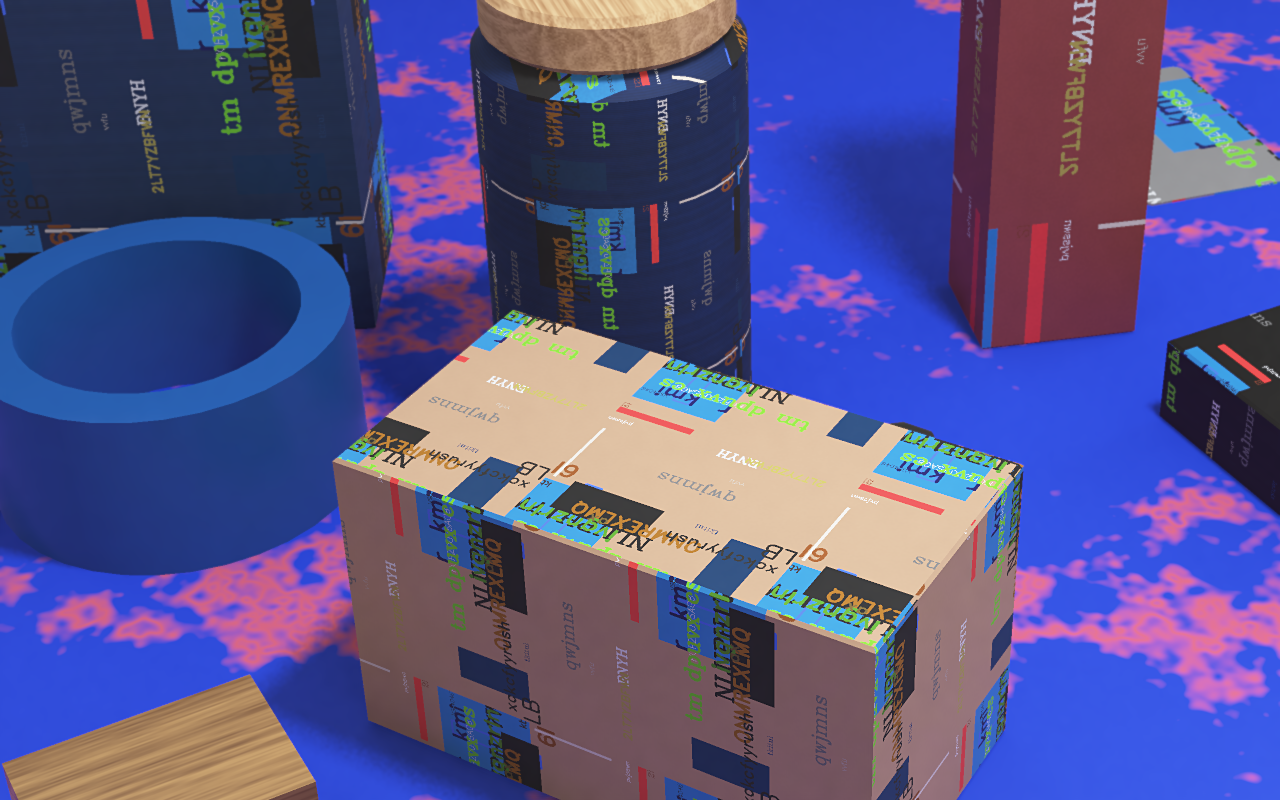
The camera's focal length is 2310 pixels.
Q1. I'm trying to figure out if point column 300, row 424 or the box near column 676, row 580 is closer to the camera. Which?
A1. Pretty sure it's the box near column 676, row 580.

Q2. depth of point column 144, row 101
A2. Approximately 64.7 cm.

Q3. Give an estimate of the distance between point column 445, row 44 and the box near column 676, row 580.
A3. Roughly 42.8 cm.

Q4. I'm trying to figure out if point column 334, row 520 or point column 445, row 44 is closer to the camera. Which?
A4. Point column 334, row 520 is closer to the camera.

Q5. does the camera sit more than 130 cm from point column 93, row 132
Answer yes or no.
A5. no

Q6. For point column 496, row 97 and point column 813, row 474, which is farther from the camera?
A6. Point column 496, row 97 lies farther out.

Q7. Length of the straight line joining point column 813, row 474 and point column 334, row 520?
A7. Estimated: 17.0 cm.

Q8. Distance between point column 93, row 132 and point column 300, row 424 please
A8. About 12.2 cm apart.

